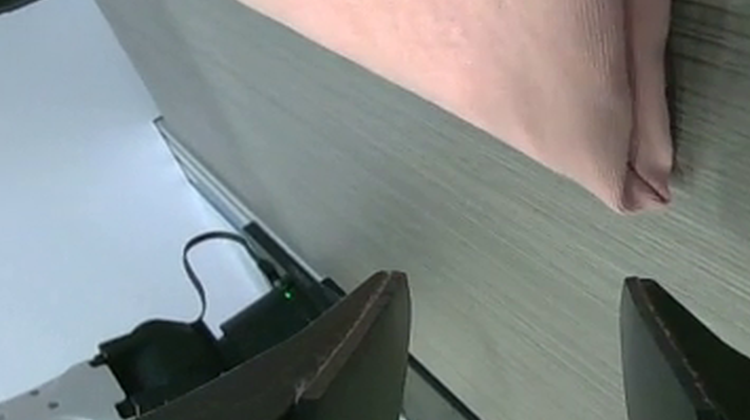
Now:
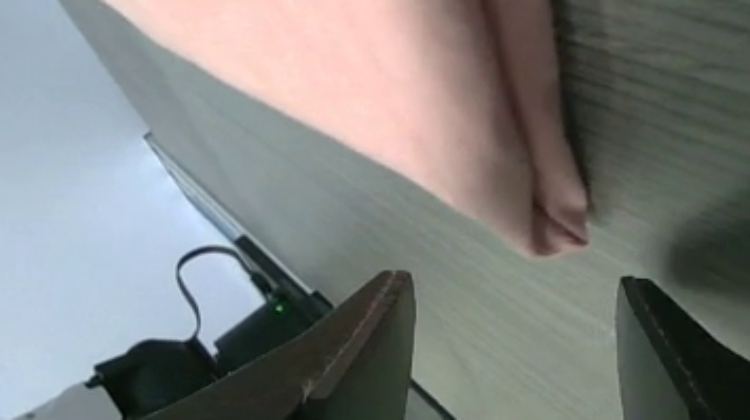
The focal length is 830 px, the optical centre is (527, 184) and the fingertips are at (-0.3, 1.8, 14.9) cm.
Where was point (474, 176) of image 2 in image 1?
[580, 123]
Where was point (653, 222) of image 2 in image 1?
[741, 180]
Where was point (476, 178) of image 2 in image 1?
[582, 126]
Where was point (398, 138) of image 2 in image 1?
[500, 88]
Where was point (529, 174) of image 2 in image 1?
[630, 126]
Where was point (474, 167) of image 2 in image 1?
[582, 115]
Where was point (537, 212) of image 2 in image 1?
[628, 167]
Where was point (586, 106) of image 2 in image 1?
[688, 64]
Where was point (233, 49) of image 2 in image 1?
[337, 1]
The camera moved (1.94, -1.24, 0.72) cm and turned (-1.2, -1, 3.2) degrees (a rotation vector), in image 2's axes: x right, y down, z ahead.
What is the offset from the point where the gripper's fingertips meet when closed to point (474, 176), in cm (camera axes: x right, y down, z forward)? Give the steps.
Same point in image 1: (580, 123)
Lens distortion: small
Corrected for the turn = (580, 123) rotated by (1.2, 1, -3.2) degrees = (591, 102)
Parallax in x = 591 − 474 = 117 px
Pixels from centre = 591 − 527 = 64 px
Depth = (focal length × move right − pixels from centre × move ahead) ÷ parallax = (830 × 1.94 − 64 × 0.72) ÷ 117 = (1610.2 − 46.08) ÷ 117 = 1564.12 ÷ 117 = 13.4 cm
Right of the camera = (x − centre x) × depth ÷ focal length = (474 − 527) × 13.4 ÷ 830 = -0.9 cm
Down from the camera = (y − centre y) × depth ÷ focal length = (176 − 184) × 13.4 ÷ 830 = -0.1 cm
From the fingertips = (right, down, depth) − fingertips = (-0.9, -0.1, 13.4) − (-0.3, 1.8, 14.9) = (-0.6, -1.9, -1.5) cm
Would closing now pinch that exact spot? no
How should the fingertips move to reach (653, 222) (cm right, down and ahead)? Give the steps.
Same point in image 1: (741, 180)
Lens distortion: small
Corrected for the turn = (741, 180) rotated by (1.2, 1, -3.2) degrees = (756, 150)
Parallax in x = 756 − 653 = 103 px
Pixels from centre = 756 − 527 = 229 px
Depth = (focal length × move right − pixels from centre × move ahead) ÷ parallax = (830 × 1.94 − 229 × 0.72) ÷ 103 = (1610.2 − 164.88) ÷ 103 = 1445.32 ÷ 103 = 14.0 cm
Right of the camera = (x − centre x) × depth ÷ focal length = (653 − 527) × 14.0 ÷ 830 = 2.1 cm
Down from the camera = (y − centre y) × depth ÷ focal length = (222 − 184) × 14.0 ÷ 830 = 0.6 cm
From the fingertips = (right, down, depth) − fingertips = (2.1, 0.6, 14.0) − (-0.3, 1.8, 14.9) = (2.4, -1.2, -0.9) cm
Would closing now pinch that exact spot? maybe
